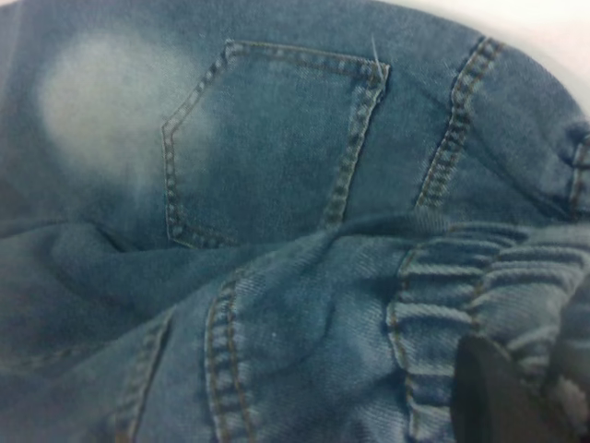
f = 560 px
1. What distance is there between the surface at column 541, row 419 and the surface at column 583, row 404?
Approximately 9mm.
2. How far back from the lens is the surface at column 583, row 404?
96mm, roughly.
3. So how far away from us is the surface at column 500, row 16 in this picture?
Roughly 275mm.
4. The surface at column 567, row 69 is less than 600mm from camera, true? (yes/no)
Yes
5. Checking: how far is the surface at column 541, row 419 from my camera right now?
Around 93mm.
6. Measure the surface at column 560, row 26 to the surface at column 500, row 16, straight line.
I'd say 29mm.
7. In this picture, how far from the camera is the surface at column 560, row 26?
260mm, roughly.
